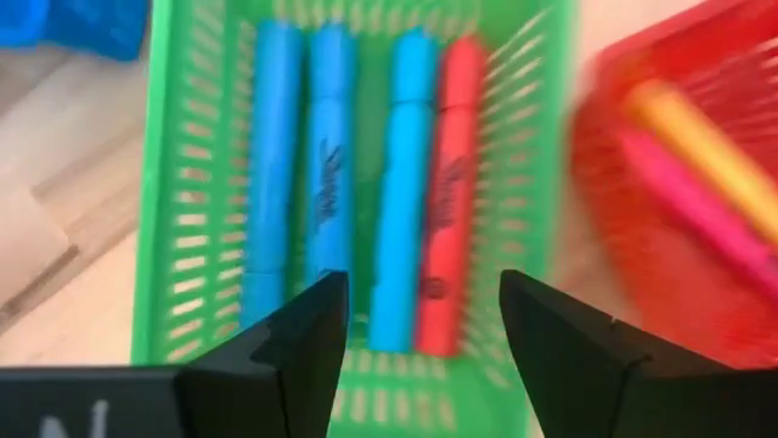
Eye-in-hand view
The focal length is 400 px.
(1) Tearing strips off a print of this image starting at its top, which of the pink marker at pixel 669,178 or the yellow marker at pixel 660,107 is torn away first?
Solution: the yellow marker
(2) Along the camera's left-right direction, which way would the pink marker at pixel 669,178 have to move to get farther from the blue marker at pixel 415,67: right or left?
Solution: right
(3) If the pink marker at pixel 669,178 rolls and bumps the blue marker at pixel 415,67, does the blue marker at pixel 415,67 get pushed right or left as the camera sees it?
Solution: left
